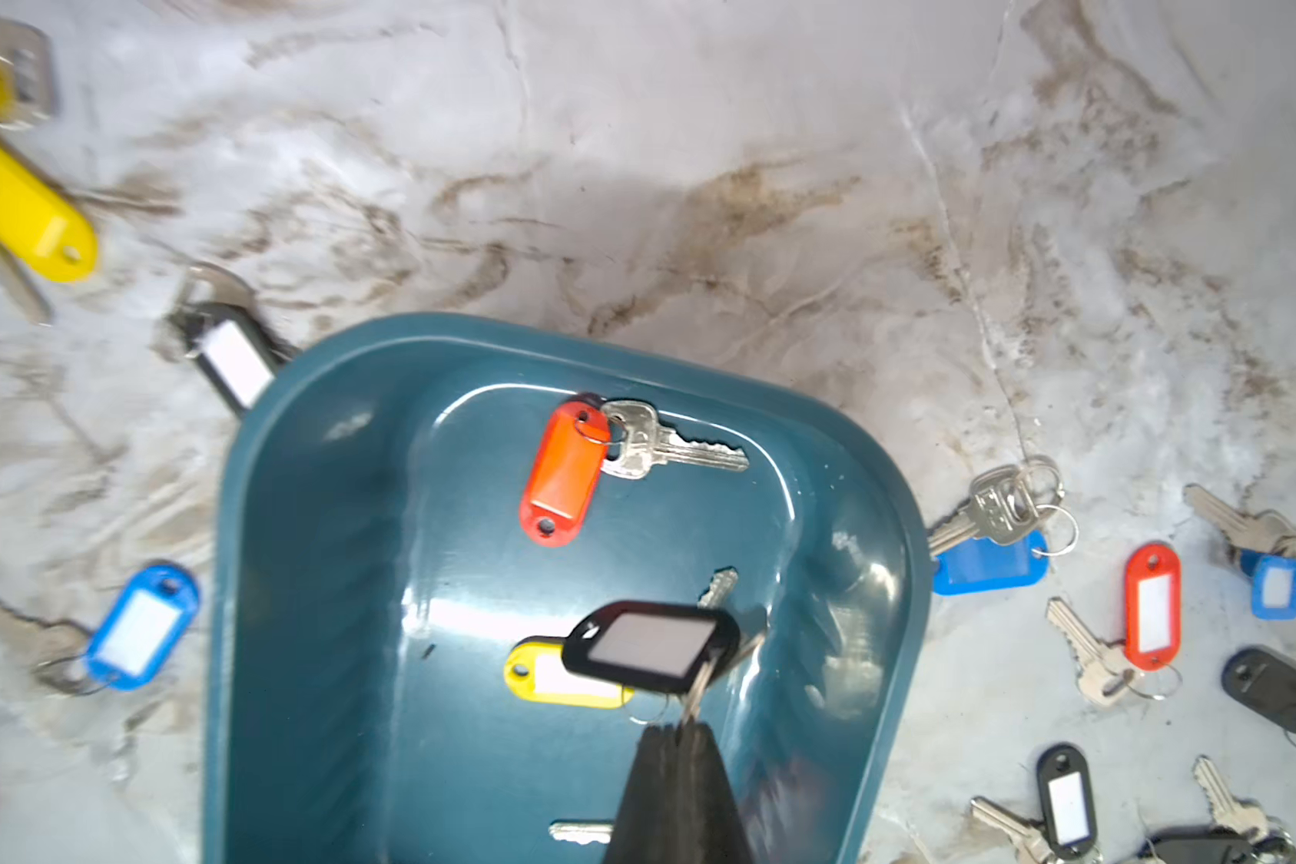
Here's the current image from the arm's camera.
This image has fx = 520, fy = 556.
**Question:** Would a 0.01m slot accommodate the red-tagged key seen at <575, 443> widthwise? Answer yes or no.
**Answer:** No

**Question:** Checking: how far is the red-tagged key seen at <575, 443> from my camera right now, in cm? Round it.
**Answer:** 17cm

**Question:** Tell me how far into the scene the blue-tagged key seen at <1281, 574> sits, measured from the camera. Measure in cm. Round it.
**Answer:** 19cm

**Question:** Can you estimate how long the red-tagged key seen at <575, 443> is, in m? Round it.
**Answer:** 0.05m

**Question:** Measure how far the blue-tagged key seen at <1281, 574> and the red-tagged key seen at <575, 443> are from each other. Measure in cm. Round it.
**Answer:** 26cm

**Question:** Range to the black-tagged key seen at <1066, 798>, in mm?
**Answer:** 217mm

